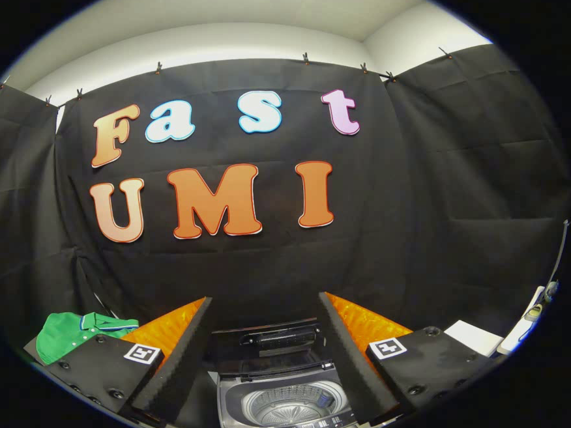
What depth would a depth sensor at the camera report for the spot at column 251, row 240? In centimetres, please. 90.1 cm
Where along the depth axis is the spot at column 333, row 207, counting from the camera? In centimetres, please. 98.0 cm
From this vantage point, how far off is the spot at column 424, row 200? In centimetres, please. 106.3 cm
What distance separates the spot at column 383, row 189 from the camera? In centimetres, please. 105.6 cm
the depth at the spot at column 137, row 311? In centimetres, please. 92.3 cm
